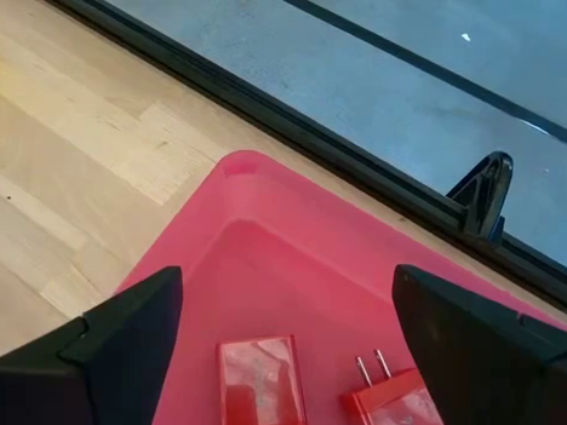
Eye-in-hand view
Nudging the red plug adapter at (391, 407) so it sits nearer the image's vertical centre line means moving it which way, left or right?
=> left
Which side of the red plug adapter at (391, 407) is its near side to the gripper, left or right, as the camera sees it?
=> left
